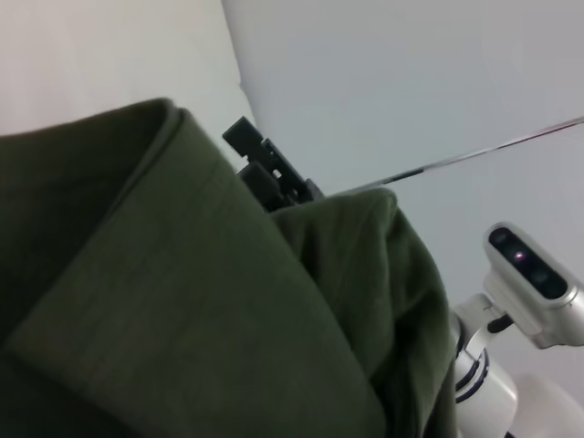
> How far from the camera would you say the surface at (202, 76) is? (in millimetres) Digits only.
593
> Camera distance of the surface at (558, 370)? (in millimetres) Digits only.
650
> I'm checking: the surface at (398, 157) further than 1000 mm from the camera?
No
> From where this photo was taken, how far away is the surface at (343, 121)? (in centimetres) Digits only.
73.5
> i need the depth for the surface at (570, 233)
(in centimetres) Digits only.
65.1
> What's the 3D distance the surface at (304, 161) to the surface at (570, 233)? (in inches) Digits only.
13.1
